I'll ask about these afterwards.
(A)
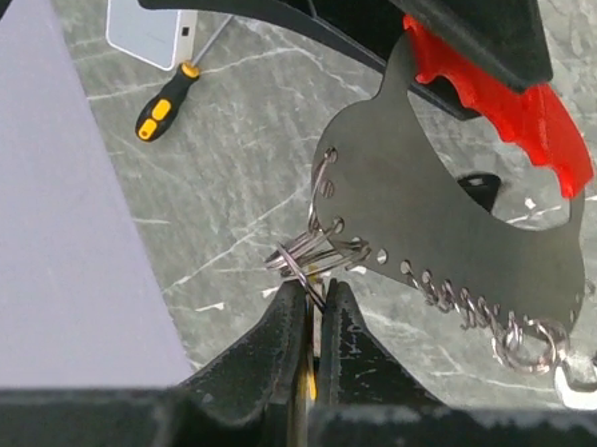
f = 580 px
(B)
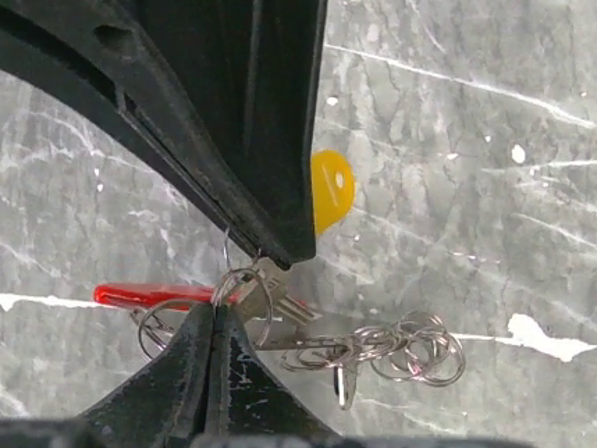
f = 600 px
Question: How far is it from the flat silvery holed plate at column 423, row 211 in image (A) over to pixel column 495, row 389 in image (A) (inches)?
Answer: The Euclidean distance from the flat silvery holed plate at column 423, row 211 in image (A) to pixel column 495, row 389 in image (A) measures 13.9 inches.

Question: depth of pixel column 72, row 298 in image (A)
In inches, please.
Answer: Relative to the camera, pixel column 72, row 298 in image (A) sits at a depth of 24.6 inches.

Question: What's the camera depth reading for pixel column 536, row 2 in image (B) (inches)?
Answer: The picture puts pixel column 536, row 2 in image (B) at a depth of 11.8 inches.

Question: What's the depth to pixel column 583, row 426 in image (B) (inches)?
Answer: In camera coordinates, pixel column 583, row 426 in image (B) has a depth of 9.8 inches.

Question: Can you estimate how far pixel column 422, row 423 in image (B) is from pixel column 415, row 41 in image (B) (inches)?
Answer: Taking depth into account, pixel column 415, row 41 in image (B) and pixel column 422, row 423 in image (B) are 7.3 inches apart.

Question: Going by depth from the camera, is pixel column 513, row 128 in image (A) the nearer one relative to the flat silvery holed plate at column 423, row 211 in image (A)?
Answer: nope

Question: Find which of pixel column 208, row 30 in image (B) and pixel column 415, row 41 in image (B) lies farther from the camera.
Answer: Comparing how far pixel column 208, row 30 in image (B) and pixel column 415, row 41 in image (B) are from the camera, the farther is pixel column 415, row 41 in image (B).

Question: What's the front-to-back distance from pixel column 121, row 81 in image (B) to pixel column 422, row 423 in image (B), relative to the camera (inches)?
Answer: The depth gap between pixel column 121, row 81 in image (B) and the farther pixel column 422, row 423 in image (B) is 5.4 inches.

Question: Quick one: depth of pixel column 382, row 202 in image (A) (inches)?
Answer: Pixel column 382, row 202 in image (A) appears at a camera distance of 5.9 inches.

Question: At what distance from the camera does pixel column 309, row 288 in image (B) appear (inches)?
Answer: From where the picture was taken, pixel column 309, row 288 in image (B) is about 11.7 inches away.

